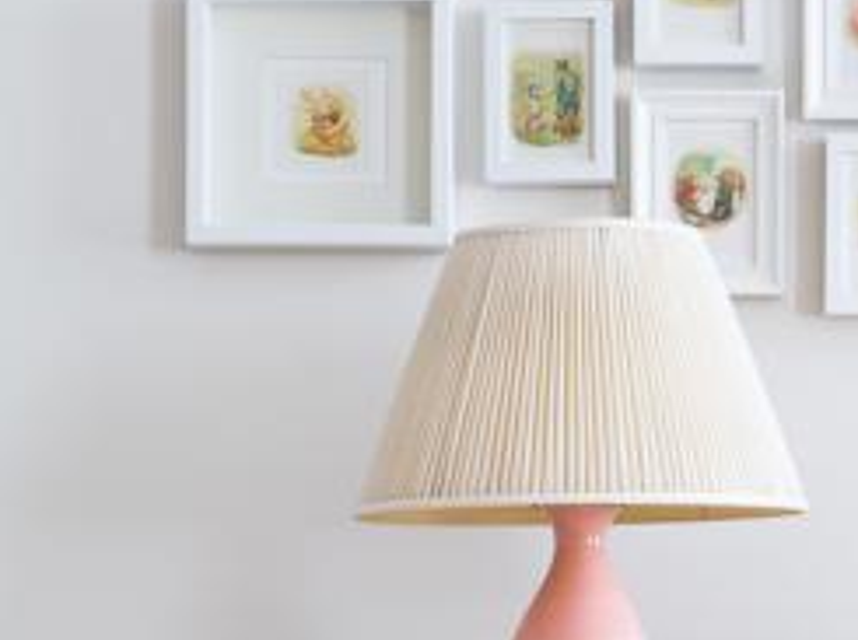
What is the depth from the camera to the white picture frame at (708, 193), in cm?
250.0
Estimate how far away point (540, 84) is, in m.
2.504
